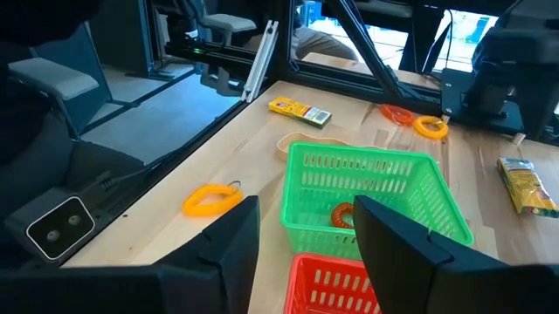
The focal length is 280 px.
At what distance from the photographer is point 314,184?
0.325m

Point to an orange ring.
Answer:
[341,211]

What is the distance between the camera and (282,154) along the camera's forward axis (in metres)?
0.371

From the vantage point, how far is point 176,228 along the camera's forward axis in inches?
11.01

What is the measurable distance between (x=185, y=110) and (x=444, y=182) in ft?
6.802

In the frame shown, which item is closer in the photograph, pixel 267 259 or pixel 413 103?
pixel 267 259

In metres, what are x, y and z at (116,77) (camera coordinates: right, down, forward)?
(-1.511, -0.708, 2.511)

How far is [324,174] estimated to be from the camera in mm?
320

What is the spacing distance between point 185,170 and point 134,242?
0.104 metres

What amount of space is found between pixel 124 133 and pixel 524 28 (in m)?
2.008

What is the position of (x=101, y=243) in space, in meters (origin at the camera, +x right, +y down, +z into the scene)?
(-0.172, 0.082, 0.262)

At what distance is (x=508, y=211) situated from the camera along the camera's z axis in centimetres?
31.8

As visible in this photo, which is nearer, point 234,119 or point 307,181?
point 307,181

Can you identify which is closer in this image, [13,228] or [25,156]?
[13,228]

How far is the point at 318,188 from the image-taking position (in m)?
0.326

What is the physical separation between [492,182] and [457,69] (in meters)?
0.325

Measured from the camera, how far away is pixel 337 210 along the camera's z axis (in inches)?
11.51

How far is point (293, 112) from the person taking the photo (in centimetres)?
44.5
